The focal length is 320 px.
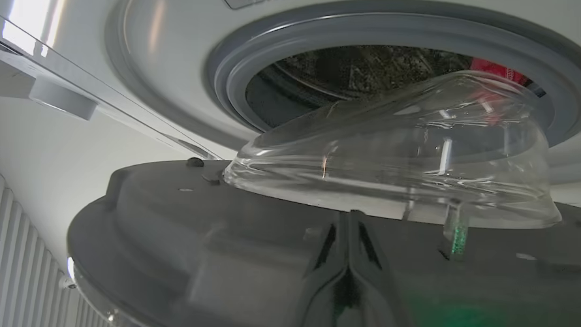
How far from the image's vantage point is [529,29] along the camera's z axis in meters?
0.125

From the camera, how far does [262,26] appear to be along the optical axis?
0.182m

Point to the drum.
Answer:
[345, 64]

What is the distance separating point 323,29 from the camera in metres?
0.168

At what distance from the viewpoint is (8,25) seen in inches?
7.93

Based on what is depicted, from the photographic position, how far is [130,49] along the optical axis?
228 mm

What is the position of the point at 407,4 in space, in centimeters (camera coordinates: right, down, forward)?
(5.2, -7.0, 14.2)

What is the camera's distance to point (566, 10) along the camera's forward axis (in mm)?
112

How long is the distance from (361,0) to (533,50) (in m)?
0.079

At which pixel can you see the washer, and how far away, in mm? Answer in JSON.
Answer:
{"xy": [574, 12], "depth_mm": 112}

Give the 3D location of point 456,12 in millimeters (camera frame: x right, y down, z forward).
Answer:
(72, -66, 136)

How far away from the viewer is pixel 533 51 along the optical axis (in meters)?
0.130

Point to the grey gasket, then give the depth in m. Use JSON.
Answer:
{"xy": [417, 28], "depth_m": 0.149}

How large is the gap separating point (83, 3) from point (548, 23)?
205 millimetres

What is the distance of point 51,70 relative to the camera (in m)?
0.261
